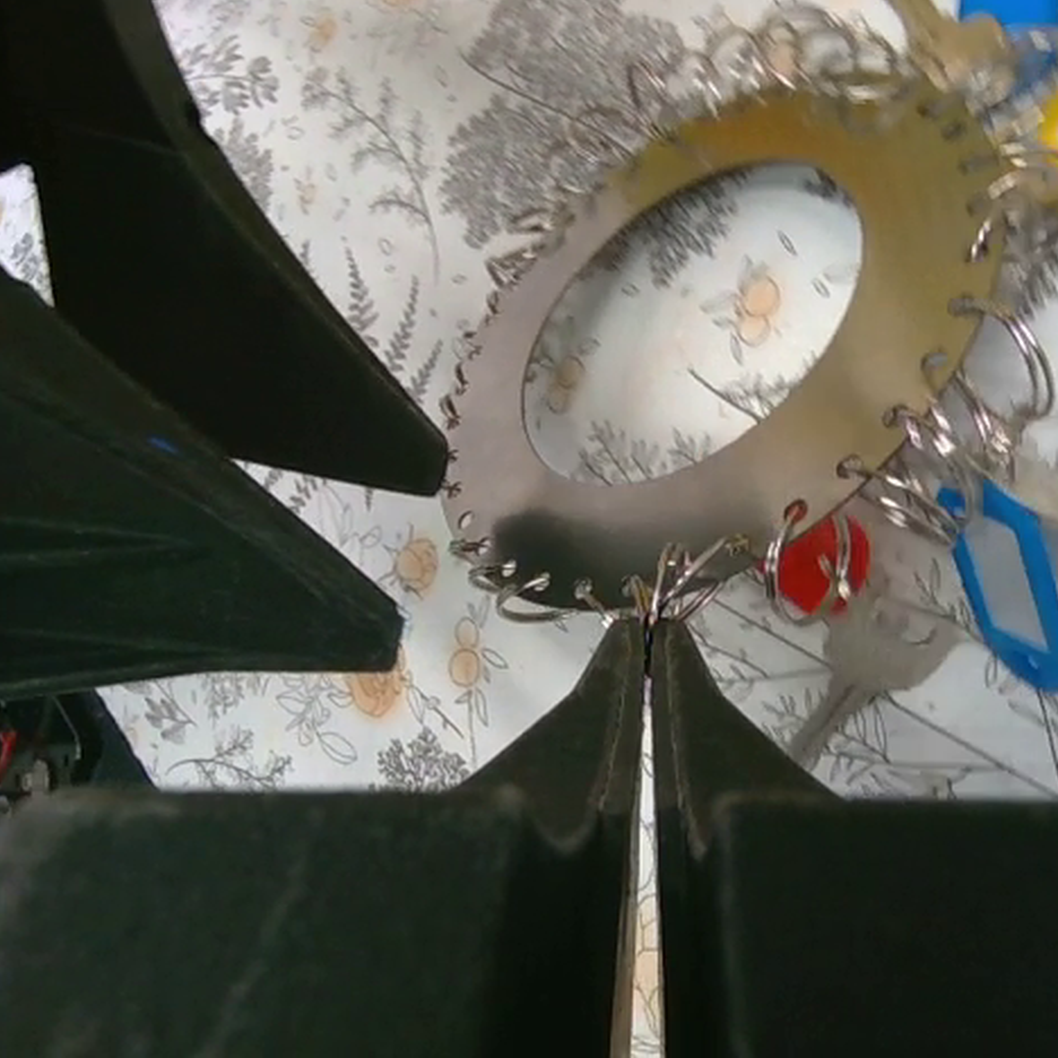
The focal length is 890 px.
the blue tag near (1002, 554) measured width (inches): 0.7
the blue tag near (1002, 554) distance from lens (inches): 6.9
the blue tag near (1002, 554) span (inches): 1.6
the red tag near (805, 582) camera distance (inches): 7.2
